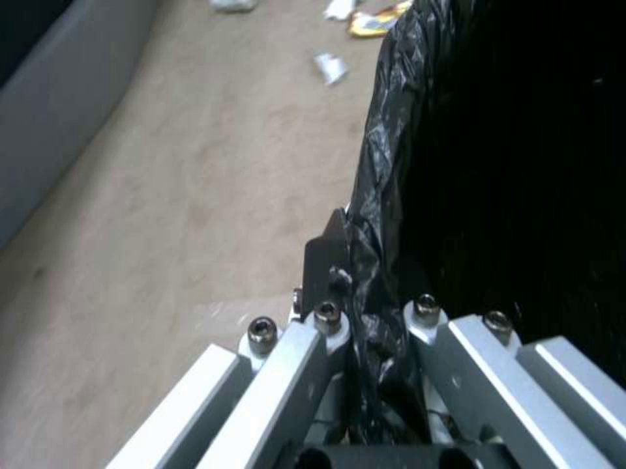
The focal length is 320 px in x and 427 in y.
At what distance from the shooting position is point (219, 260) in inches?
21.66

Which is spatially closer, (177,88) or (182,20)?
(177,88)

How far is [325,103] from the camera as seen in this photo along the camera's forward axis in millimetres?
702

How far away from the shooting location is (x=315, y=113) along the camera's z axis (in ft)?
2.280

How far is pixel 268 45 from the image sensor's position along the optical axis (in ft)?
2.844

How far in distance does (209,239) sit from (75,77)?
502 mm

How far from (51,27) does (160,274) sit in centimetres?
53.1

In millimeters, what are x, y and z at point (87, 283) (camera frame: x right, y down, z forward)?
(-422, 62, 598)

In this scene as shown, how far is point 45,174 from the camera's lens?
71.2 cm

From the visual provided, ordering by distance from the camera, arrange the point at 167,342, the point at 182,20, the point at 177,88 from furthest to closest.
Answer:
the point at 182,20
the point at 177,88
the point at 167,342

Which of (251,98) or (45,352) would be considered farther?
(251,98)

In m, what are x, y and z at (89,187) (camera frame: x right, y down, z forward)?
(-0.514, -0.091, 0.732)

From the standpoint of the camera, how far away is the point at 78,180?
75.2 centimetres

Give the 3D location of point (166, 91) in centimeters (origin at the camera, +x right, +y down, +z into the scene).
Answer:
(-39.3, -30.0, 86.0)

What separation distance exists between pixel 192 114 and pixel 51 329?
446 mm

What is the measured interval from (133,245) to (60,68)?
0.380 meters

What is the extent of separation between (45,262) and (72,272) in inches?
3.09

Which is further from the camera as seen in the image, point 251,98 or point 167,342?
point 251,98

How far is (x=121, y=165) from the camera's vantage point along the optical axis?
744 millimetres

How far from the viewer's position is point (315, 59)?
2.585 ft

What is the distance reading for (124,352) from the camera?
1.692 ft

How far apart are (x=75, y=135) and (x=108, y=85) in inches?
5.79

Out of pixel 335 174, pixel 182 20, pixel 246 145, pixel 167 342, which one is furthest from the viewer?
pixel 182 20
